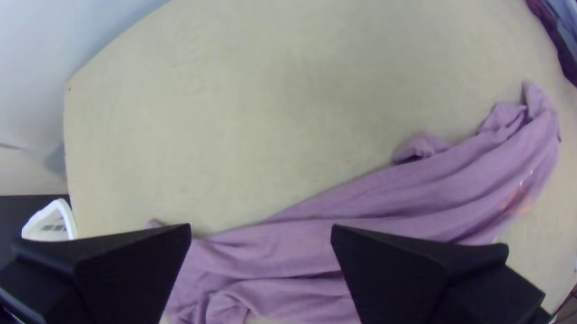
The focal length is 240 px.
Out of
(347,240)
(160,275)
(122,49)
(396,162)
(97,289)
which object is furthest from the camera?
(122,49)

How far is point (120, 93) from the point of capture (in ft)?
0.913

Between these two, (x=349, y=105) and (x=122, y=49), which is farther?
(x=122, y=49)

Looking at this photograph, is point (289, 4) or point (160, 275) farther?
point (289, 4)

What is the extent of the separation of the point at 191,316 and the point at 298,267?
0.153m

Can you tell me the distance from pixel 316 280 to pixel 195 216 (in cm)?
14.8

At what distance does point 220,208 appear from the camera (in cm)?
24.2

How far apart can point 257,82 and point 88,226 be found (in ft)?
1.111

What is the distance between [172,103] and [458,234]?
14.37 inches

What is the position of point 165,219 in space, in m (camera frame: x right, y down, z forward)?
(-0.144, 0.068, 0.250)

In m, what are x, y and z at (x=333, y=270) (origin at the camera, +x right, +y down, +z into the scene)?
(0.047, 0.108, 0.221)

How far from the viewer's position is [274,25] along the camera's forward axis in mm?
254

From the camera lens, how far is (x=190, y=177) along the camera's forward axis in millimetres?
250

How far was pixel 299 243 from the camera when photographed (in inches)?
9.00

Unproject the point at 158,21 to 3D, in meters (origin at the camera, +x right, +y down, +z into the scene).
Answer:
(-0.192, -0.223, 0.282)

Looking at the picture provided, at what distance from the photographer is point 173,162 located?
10.02 inches

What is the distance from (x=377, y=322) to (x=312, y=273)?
0.168m

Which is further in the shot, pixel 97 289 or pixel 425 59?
pixel 425 59

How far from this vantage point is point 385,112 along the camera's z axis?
0.752 feet

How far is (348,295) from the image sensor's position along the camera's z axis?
21.4cm

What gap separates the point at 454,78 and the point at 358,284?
10.45 inches

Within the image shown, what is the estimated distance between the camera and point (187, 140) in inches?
10.01

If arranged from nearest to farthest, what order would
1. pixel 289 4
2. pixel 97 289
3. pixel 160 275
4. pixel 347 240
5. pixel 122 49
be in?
pixel 97 289
pixel 160 275
pixel 347 240
pixel 289 4
pixel 122 49
